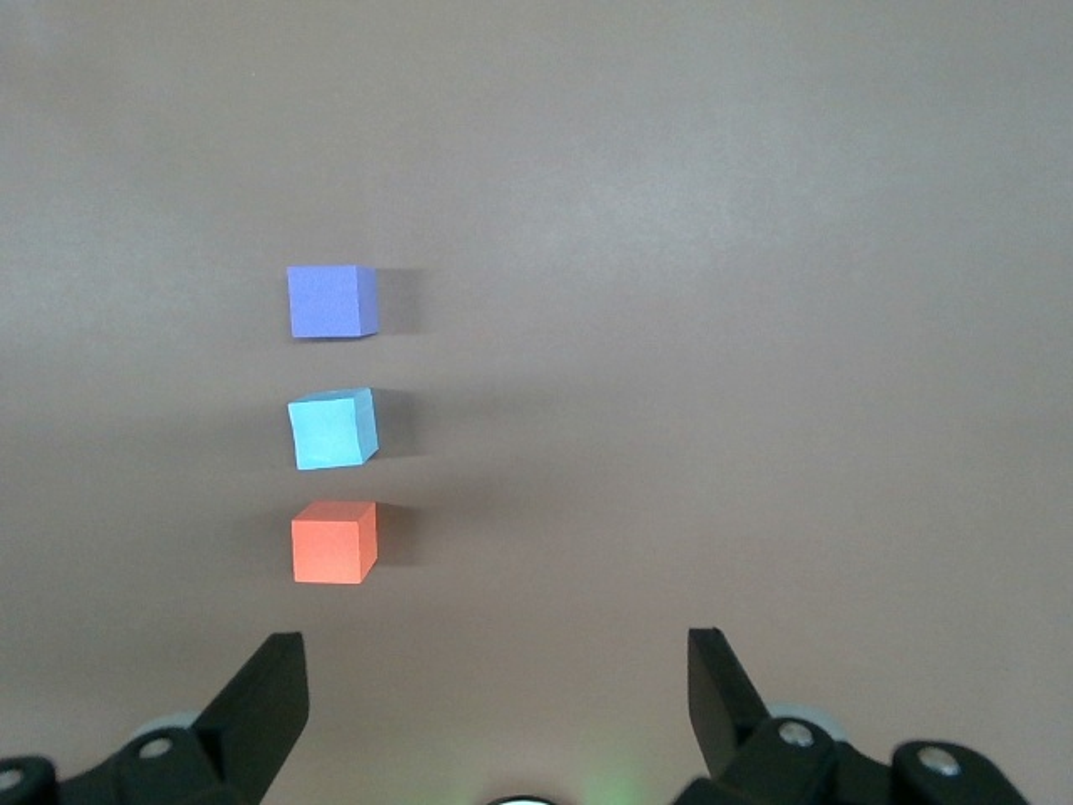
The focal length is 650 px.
Pulling the orange block at (332, 532) toward the side edge of the photo it's closest to: right or left?
Answer: left
From which side should air be blown at the orange block at (332, 532) to move it toward the photo's middle, left or right?
Answer: left
